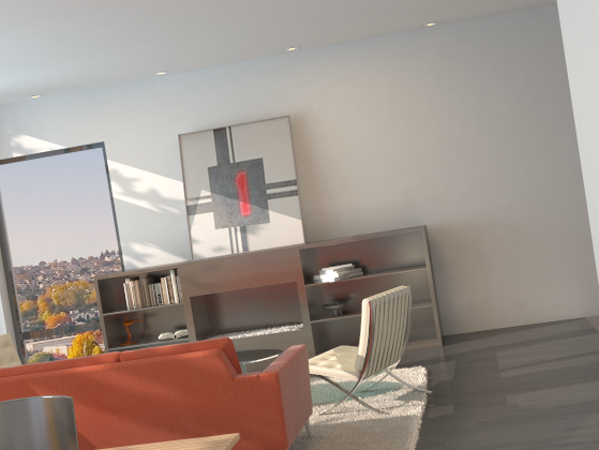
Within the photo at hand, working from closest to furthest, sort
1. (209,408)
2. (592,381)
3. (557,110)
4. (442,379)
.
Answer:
(209,408) → (592,381) → (442,379) → (557,110)

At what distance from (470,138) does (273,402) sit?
17.1 ft

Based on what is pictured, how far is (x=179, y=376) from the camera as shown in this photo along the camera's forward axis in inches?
206

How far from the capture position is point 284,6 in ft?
25.4

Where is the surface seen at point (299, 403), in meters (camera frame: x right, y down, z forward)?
(0.00, 1.07, 5.69)

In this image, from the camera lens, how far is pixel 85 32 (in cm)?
756

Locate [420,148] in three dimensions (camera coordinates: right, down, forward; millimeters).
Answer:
(1243, -786, 9757)

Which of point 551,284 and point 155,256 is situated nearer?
point 551,284

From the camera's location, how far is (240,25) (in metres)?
8.18

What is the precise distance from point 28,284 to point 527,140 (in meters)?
5.63

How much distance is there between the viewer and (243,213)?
32.1 ft

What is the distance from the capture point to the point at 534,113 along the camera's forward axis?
9562 millimetres

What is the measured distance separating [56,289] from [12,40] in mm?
3828

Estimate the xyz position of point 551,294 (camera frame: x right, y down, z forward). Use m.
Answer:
(2.55, 0.70, 9.59)

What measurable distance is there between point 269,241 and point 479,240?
2.15 m

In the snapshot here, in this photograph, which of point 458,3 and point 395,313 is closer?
point 395,313

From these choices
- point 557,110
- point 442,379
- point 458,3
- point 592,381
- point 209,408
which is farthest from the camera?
point 557,110

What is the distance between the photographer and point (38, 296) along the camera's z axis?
10595 mm

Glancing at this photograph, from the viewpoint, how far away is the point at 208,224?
32.3 ft

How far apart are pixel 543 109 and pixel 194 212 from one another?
3708mm

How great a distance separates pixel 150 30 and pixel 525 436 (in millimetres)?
4484

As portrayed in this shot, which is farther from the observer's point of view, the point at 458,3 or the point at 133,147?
the point at 133,147

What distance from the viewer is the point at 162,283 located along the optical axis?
9.60 metres
